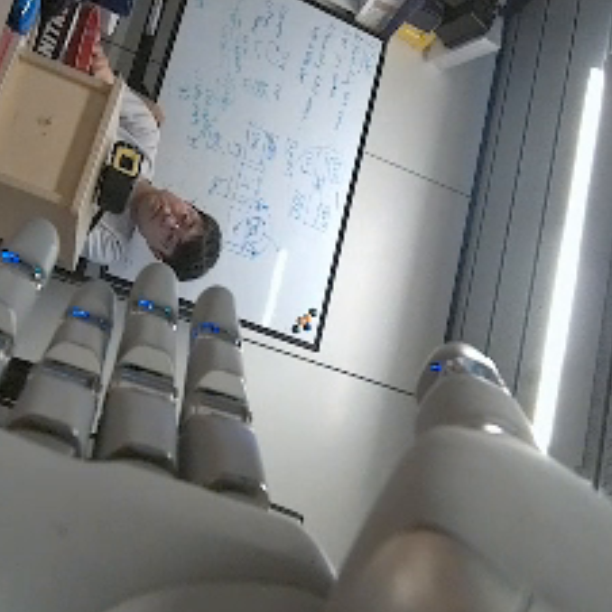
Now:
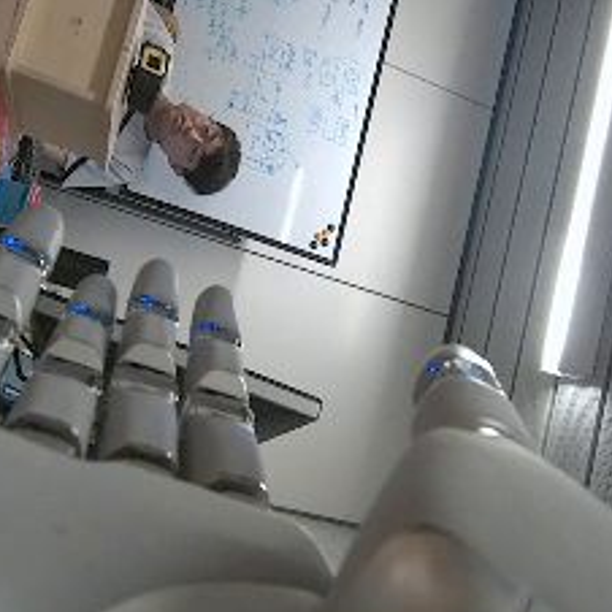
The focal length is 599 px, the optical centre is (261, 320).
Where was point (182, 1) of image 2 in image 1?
[166, 92]
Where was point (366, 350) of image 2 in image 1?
[351, 435]
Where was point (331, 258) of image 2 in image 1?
[313, 342]
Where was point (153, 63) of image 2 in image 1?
[125, 163]
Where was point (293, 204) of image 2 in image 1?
[275, 289]
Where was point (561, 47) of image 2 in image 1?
[534, 139]
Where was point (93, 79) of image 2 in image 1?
[60, 181]
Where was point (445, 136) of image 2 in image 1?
[425, 222]
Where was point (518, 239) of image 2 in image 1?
[500, 324]
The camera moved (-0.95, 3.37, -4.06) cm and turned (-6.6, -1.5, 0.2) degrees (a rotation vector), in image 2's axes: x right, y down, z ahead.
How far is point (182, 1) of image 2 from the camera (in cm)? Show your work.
In image 1: (166, 92)
Lens distortion: small, but non-square pixels can throw off triangulation
Depth ≈ 200.5 cm
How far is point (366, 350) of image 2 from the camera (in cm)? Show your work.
In image 1: (351, 435)
Lens distortion: small, but non-square pixels can throw off triangulation
Depth ≈ 241.7 cm
